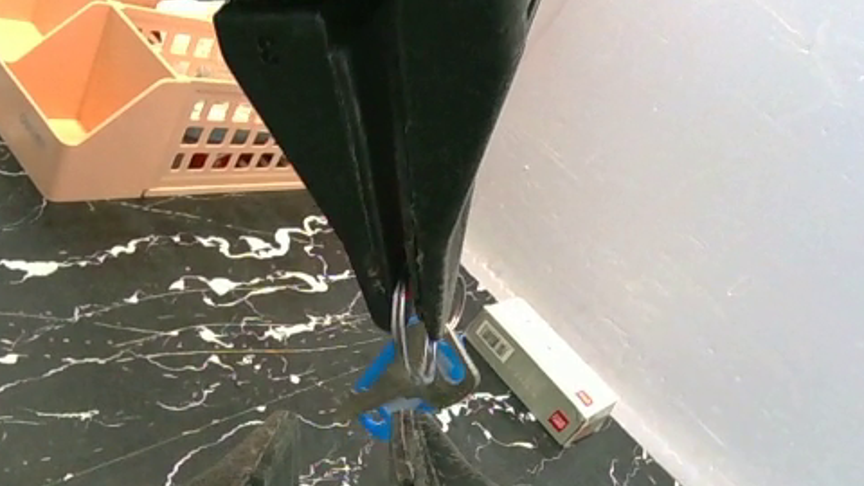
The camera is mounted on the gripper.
From the hand's current position, the small white box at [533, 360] is to the right.
The gripper's remaining advance to be level with the small white box is 232 mm.
